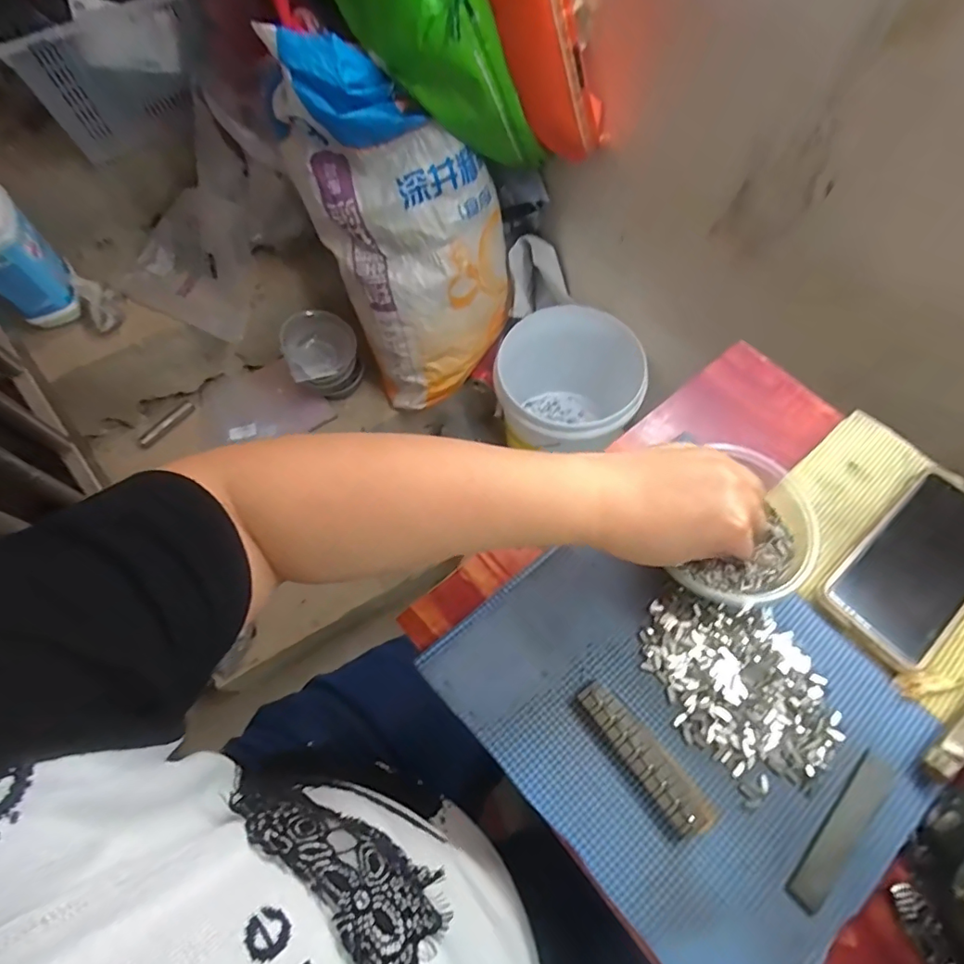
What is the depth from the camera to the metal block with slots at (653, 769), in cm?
33.4
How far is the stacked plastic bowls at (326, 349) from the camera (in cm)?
95.8
